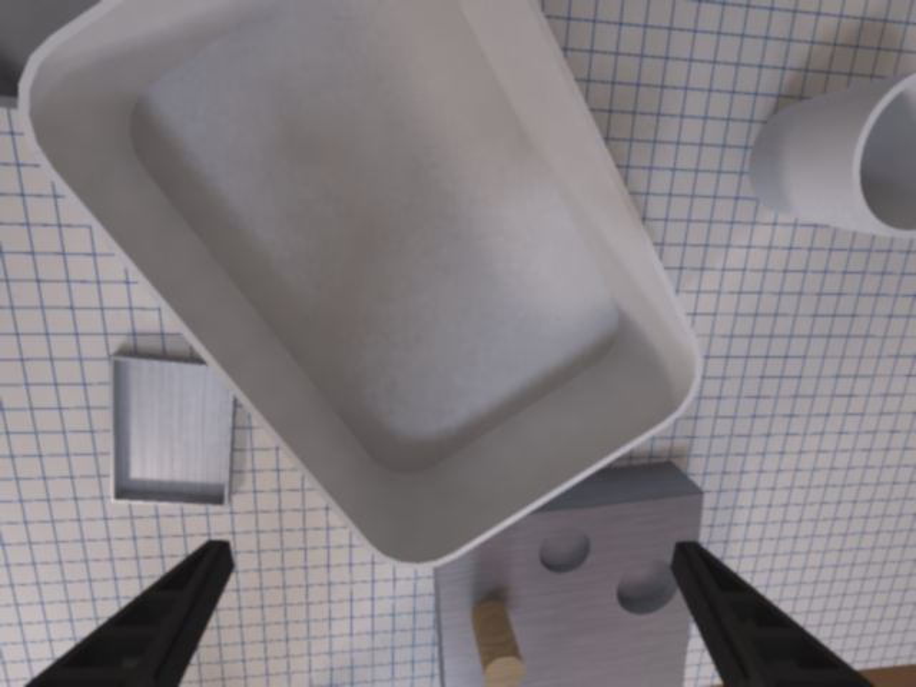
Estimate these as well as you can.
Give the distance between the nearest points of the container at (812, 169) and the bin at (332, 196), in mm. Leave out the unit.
92
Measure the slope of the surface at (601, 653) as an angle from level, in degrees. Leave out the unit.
0
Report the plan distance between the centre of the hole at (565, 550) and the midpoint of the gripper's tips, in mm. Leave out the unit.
159
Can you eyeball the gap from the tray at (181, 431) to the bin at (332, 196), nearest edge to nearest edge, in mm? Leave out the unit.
22
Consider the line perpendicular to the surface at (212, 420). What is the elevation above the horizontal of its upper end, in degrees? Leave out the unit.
90
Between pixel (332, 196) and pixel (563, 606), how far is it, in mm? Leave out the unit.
271
